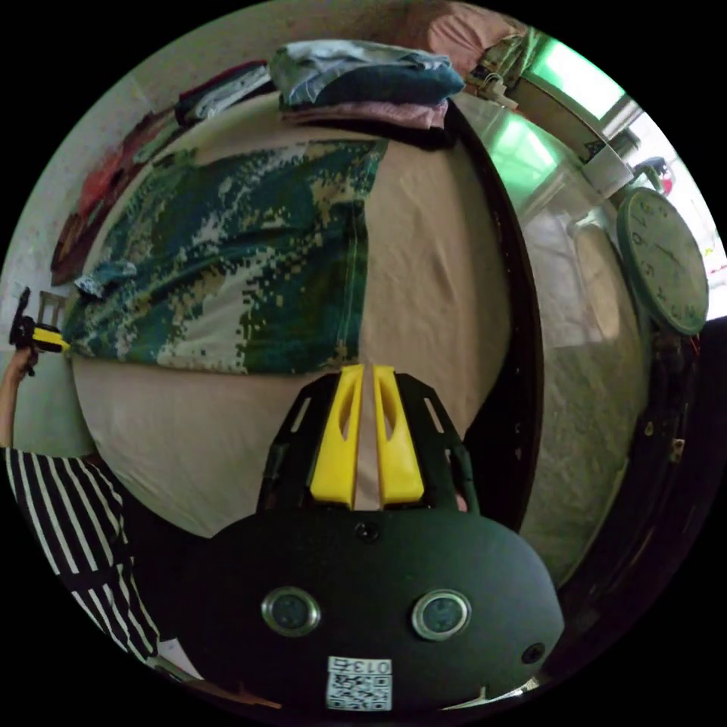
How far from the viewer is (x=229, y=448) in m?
0.22

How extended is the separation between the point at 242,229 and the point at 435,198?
0.898ft

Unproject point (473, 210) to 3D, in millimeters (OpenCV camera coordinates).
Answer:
(160, -237, 238)

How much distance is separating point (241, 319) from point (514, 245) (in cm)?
34.7

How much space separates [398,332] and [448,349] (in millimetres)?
61

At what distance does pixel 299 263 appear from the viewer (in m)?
0.23

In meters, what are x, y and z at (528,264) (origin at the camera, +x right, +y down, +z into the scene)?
(0.189, -0.122, 0.185)

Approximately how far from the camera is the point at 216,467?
215 mm

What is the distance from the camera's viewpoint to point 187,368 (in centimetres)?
21.6

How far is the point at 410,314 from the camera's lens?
0.758 feet

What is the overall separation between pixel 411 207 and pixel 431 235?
52 mm

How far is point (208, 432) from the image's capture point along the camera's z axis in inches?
8.52

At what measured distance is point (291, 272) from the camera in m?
0.23

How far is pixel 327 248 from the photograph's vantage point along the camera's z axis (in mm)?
226

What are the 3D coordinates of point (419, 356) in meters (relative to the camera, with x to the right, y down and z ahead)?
(0.060, -0.015, 0.230)

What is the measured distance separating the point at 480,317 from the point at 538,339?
0.07 metres

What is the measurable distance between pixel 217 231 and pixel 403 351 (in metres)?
0.31

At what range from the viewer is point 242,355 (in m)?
0.22
